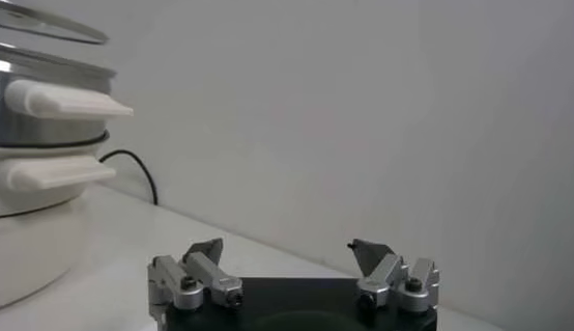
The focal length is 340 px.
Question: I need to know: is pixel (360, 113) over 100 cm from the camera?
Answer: no

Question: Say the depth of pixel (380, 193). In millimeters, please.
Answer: approx. 510 mm

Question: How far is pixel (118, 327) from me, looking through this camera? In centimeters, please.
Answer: approx. 30 cm

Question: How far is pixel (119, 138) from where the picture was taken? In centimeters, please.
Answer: approx. 63 cm

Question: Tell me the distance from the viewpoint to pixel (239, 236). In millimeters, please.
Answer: approx. 570 mm

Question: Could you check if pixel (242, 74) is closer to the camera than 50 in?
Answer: yes

